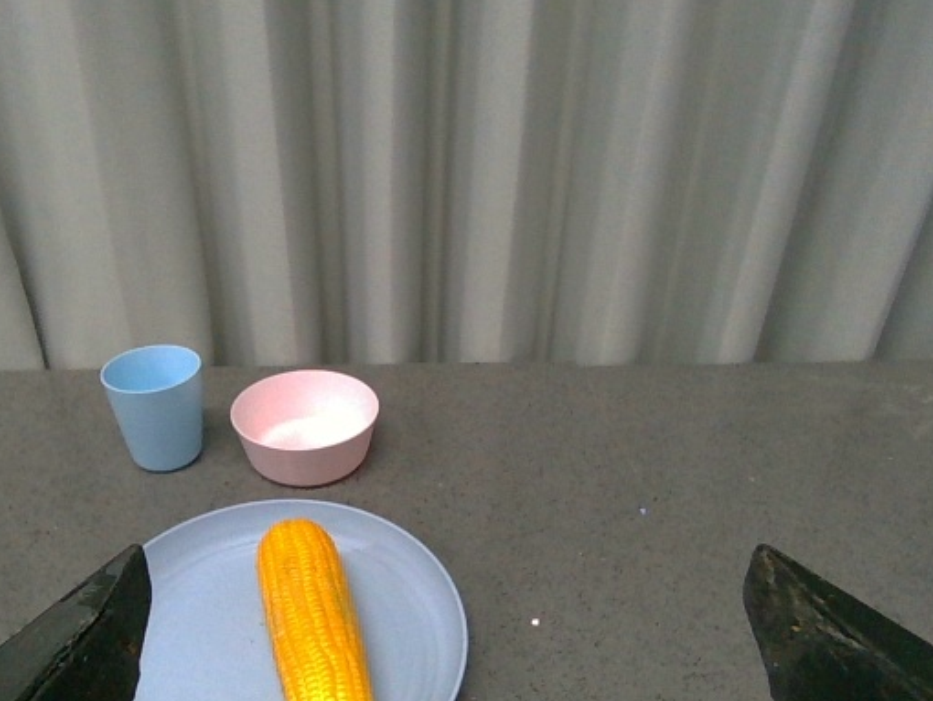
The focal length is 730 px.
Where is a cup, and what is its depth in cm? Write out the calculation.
Position in the image: (154, 414)
Opposite edges: (151, 346), (151, 471)
Size in pixels = 471 - 346 = 125 px
Real size ≈ 10.4 cm
Depth = focal length * real size / size in pixels = 730 * 10.4 / 125 = 60.7 cm
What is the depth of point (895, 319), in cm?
73.7
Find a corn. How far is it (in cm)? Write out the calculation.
Position in the image: (311, 621)
Opposite edges: (275, 653), (359, 634)
Size in pixels = sqrt((359 - 275)^2 + (653 - 634)^2) = 86 px
Real size ≈ 4.5 cm
Depth = focal length * real size / size in pixels = 730 * 4.5 / 86 = 38.2 cm
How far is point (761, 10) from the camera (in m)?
0.60
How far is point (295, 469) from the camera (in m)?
0.55
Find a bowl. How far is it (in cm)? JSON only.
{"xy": [304, 423], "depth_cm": 63.9}
